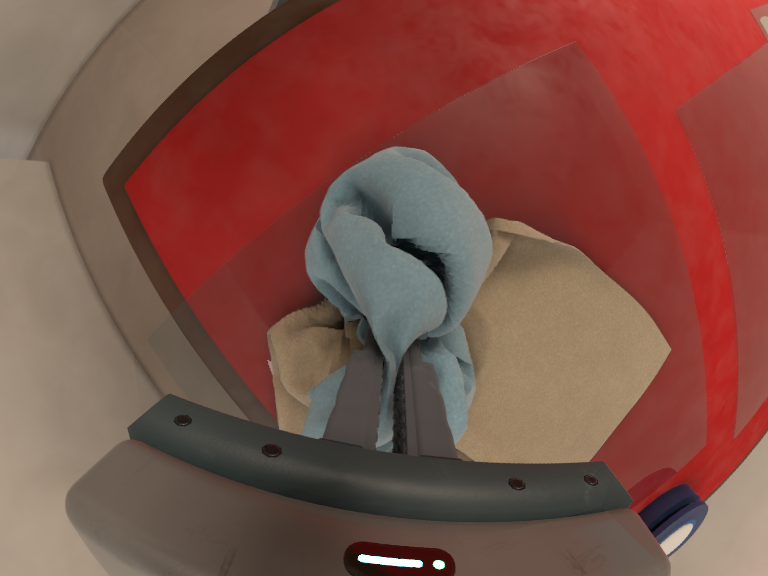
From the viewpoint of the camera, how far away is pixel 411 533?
4.7cm

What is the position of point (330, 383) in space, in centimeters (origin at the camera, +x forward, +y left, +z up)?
(18.9, 3.2, -5.8)

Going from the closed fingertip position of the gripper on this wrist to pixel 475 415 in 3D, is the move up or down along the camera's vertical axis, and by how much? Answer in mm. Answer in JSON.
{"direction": "down", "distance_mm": 81}

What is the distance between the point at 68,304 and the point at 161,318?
46.0 cm

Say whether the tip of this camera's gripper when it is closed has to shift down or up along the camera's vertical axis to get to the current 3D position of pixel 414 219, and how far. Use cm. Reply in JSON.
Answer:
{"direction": "up", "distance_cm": 7.1}

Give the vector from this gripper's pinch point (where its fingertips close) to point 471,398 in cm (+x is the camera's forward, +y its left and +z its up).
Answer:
(3.6, -6.6, -5.1)

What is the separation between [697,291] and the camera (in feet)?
0.817

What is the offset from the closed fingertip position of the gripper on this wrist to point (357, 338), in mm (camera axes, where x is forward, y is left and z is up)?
(29, 24, 0)

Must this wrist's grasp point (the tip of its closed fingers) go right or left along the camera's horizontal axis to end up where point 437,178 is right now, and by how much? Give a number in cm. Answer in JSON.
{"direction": "right", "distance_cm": 2.4}

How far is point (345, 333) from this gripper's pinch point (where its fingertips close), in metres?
0.050

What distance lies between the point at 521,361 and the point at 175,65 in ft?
4.774

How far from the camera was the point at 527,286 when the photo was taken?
25.2 cm

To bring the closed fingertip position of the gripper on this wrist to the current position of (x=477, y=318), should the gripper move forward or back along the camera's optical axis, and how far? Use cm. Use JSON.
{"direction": "forward", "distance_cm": 5.0}

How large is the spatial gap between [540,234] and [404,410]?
0.560 feet

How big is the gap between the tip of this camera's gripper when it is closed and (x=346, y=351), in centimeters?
5.0

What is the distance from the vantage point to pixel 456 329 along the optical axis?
24.3 cm

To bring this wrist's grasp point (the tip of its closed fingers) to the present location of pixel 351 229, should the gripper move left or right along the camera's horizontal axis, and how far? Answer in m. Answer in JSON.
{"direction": "left", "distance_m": 0.021}

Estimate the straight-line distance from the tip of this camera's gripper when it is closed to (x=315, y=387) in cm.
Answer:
5.8

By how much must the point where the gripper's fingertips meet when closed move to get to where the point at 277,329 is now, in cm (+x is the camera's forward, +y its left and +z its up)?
(3.1, 8.5, 0.5)

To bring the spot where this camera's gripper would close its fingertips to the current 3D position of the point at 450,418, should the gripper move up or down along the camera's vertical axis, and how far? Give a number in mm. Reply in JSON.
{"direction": "down", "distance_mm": 49}
